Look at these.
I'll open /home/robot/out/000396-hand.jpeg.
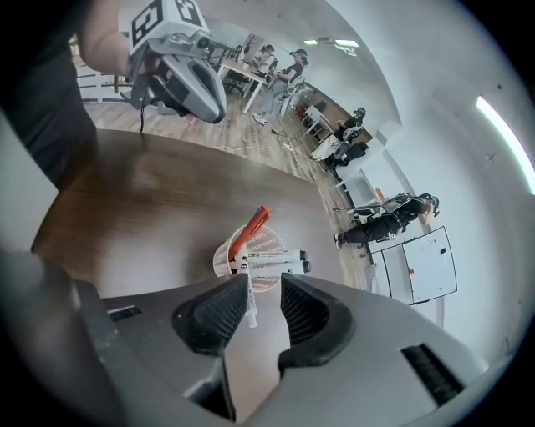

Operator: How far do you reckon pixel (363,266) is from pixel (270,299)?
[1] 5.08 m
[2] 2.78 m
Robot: 2
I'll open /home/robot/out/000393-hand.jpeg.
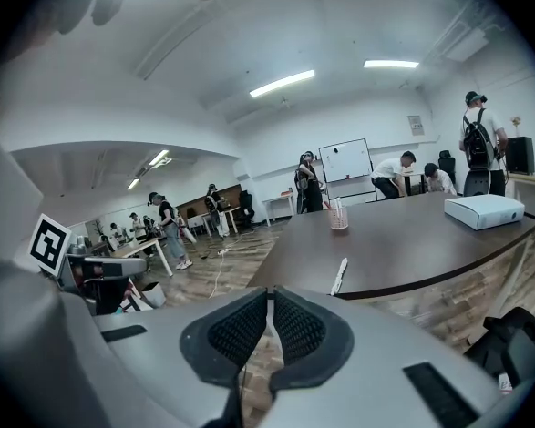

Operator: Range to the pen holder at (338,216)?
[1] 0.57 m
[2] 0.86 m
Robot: 1
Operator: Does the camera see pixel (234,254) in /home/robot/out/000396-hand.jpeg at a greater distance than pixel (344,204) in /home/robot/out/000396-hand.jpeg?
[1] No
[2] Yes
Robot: 1
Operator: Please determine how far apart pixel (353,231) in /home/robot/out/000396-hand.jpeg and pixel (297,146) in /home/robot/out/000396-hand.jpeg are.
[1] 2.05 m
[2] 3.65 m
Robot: 1
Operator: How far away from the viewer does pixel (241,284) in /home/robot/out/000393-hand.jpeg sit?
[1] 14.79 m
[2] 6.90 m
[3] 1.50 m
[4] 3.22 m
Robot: 3
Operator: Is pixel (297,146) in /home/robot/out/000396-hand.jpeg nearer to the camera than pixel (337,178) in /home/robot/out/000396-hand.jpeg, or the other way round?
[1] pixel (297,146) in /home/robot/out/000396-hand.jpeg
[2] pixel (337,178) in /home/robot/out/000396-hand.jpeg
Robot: 1
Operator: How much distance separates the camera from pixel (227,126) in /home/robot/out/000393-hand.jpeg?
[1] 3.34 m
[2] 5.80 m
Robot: 1
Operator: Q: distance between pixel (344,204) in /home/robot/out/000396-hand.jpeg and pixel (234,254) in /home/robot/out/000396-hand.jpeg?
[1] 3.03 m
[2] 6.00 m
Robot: 1
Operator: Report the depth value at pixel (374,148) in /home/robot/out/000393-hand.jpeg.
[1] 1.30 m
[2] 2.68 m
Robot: 2
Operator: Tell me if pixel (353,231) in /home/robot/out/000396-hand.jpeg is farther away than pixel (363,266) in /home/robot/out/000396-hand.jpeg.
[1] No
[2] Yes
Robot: 1
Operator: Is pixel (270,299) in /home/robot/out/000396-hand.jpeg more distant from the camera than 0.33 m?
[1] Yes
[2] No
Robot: 2
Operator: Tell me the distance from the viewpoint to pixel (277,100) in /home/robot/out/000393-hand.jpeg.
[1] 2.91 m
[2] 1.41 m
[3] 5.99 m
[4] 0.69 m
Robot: 1
